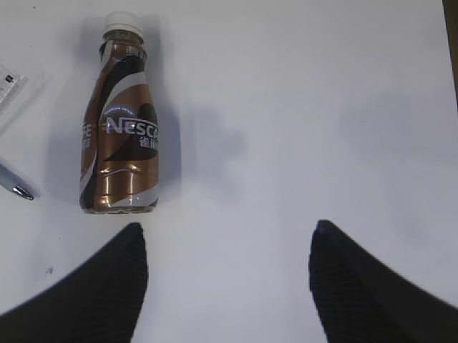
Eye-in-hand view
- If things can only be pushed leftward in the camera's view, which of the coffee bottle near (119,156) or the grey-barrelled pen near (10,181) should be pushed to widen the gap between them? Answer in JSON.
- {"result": "the grey-barrelled pen"}
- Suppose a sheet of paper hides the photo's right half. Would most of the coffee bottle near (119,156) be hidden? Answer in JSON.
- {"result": "no"}
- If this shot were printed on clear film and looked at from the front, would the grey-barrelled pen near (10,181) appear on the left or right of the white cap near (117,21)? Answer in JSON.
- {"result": "left"}
